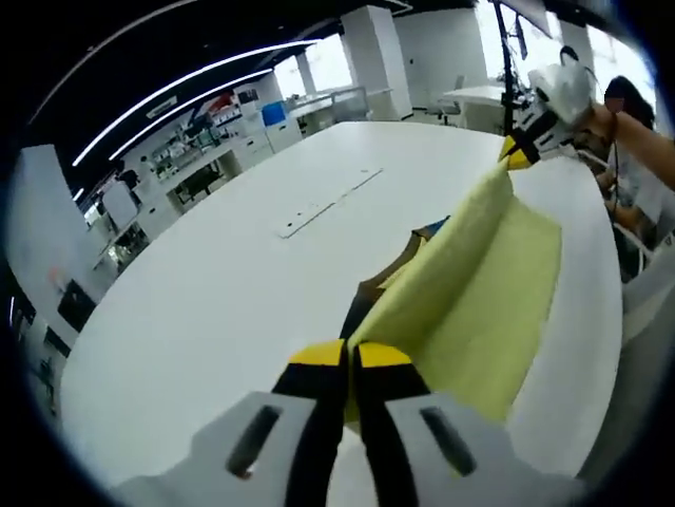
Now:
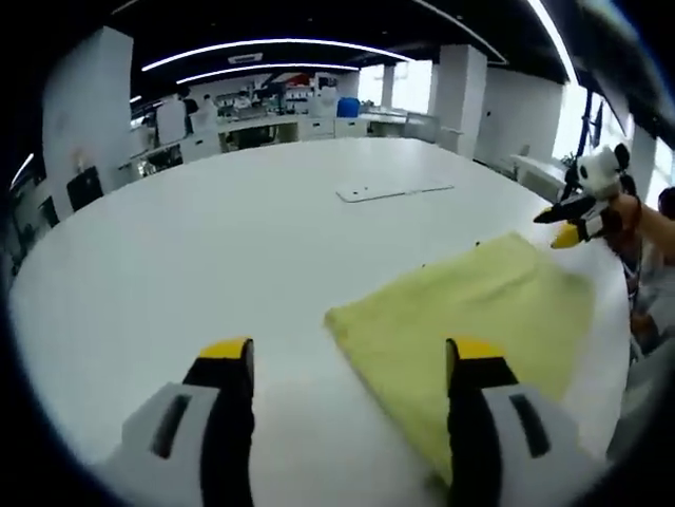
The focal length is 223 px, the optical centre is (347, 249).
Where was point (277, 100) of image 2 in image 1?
[208, 132]
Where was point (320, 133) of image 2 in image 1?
[256, 150]
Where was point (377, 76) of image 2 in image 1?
[292, 68]
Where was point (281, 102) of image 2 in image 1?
[212, 133]
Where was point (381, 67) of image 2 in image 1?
[292, 58]
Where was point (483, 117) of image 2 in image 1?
[407, 67]
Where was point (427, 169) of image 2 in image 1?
[357, 157]
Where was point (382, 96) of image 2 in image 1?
[304, 85]
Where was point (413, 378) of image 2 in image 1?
hidden
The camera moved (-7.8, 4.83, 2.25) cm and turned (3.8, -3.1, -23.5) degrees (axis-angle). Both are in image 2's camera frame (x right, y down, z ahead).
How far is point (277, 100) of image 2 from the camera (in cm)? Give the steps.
In image 1: (208, 132)
Lens distortion: too large to triangulate
Depth: about 442.2 cm
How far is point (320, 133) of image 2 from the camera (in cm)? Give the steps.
In image 1: (256, 150)
Lens distortion: too large to triangulate
Depth: about 206.3 cm
